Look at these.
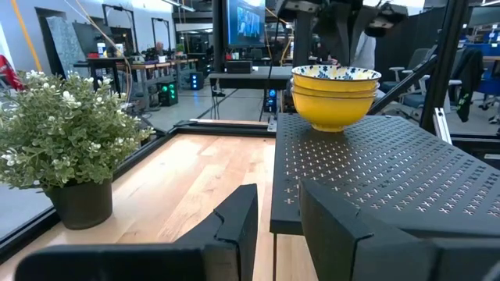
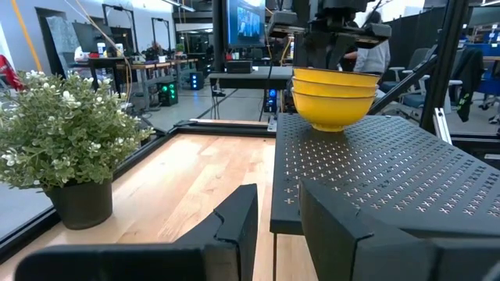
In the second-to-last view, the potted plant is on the left.
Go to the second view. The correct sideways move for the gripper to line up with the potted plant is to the left.
